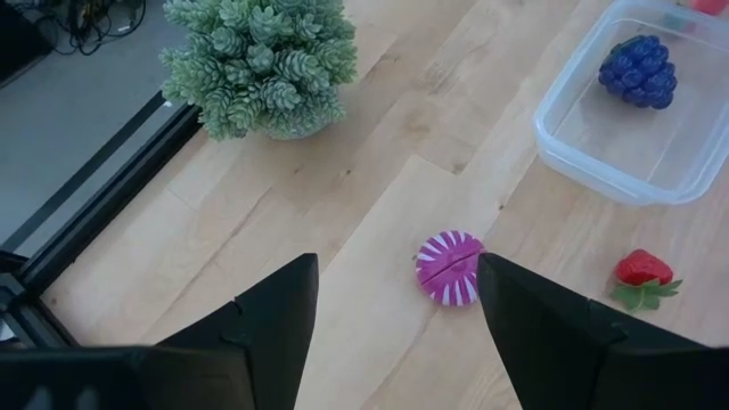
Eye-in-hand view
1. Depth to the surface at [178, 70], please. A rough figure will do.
Around 25 centimetres.
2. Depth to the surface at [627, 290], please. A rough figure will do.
Around 26 centimetres.
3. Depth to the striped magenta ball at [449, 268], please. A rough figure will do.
Around 26 centimetres.
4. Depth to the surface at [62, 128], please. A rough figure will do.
Around 171 centimetres.
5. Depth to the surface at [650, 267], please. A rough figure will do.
Around 25 centimetres.
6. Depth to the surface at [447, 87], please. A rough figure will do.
Around 36 centimetres.
